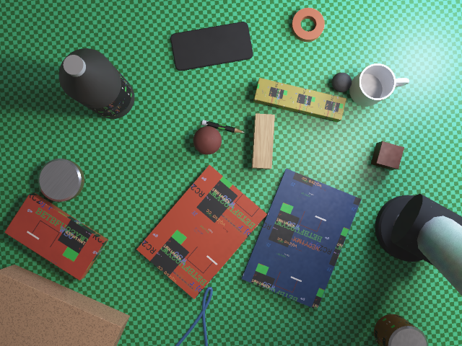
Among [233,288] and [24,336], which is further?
[233,288]

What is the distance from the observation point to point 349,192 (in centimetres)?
117.9

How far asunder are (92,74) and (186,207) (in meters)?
0.360

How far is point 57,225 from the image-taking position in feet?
3.714

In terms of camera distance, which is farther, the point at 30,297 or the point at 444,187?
the point at 444,187

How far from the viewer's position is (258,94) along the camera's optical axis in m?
1.142

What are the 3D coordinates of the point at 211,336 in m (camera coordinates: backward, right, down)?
(-1.167, -0.038, 0.329)

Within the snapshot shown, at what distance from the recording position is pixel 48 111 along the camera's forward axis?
117.5 cm

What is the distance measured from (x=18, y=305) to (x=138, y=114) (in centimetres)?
43.0

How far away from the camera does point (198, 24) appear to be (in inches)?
46.63

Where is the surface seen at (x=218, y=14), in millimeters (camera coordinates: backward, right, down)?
(-1185, -26, -324)

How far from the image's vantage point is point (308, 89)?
3.753 ft

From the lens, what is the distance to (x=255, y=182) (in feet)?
3.861

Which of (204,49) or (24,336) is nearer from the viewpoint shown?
(24,336)

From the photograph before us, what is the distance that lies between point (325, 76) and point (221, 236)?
388mm

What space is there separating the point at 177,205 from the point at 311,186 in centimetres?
27.1

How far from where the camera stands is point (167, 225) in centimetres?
115.6
